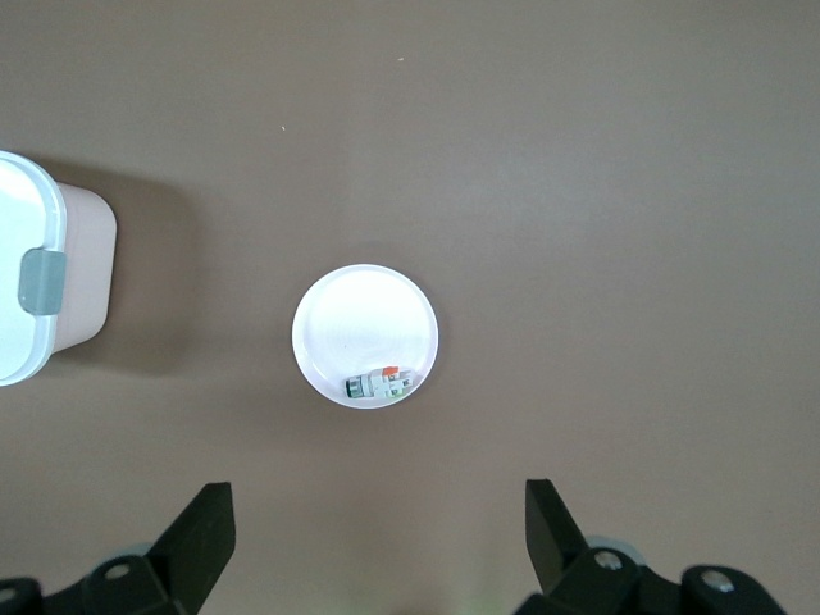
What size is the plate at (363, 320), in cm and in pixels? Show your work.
Physical span ≈ 18.4 cm
Edges: (292, 336), (437, 336)
Span in the image = 437 − 292 = 145 px
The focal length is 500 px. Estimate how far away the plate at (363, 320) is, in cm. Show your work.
Distance from the camera = focal length × physical span ÷ span in the image = 500 × 18.4 ÷ 145 = 63.4 cm
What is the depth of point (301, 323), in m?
0.63
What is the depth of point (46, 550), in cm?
68.5
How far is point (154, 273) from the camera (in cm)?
63.9
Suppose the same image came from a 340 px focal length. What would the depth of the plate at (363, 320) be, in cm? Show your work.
Distance from the camera = focal length × physical span ÷ span in the image = 340 × 18.4 ÷ 145 = 43.1 cm
